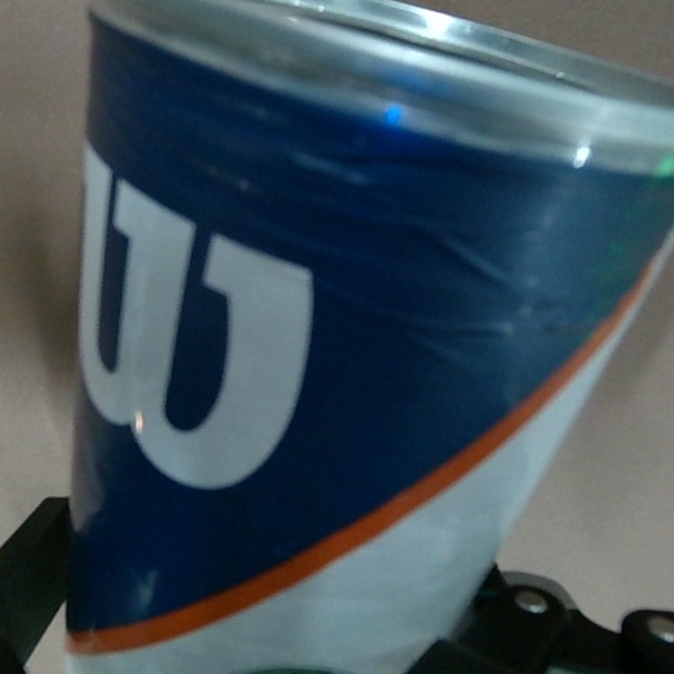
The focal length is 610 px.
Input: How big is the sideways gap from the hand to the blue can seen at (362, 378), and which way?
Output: right: 24 mm
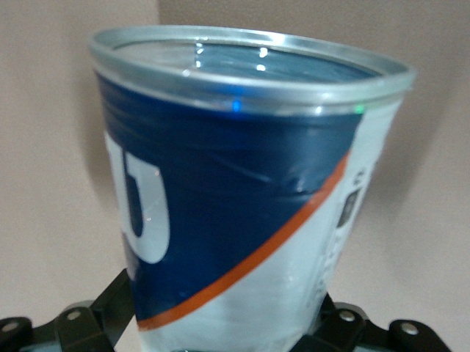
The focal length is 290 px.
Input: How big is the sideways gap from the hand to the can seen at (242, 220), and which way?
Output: right: 12 mm
